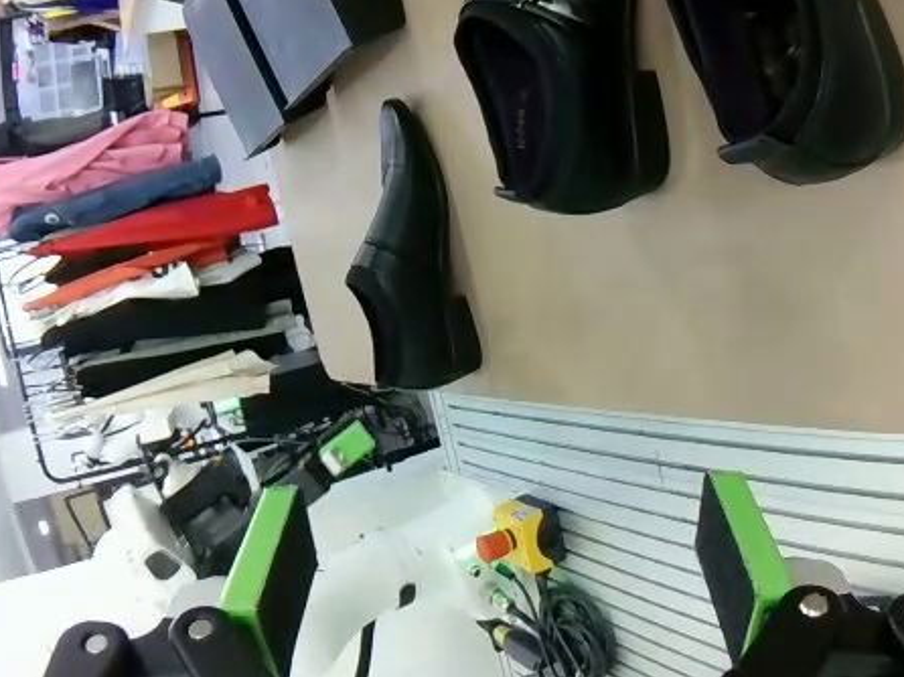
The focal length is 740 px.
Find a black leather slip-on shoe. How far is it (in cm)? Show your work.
Pixel: (400, 276)
Endpoints: (357, 256), (449, 236)
Apparent size = √((449 − 357)² + (256 − 236)²) = 94 px
True size ≈ 8.5 cm
Distance = focal length × true size ÷ apparent size = 740 × 8.5 ÷ 94 = 66.9 cm
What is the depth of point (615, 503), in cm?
80.0
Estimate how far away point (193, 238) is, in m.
1.985
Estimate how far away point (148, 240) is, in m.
1.898
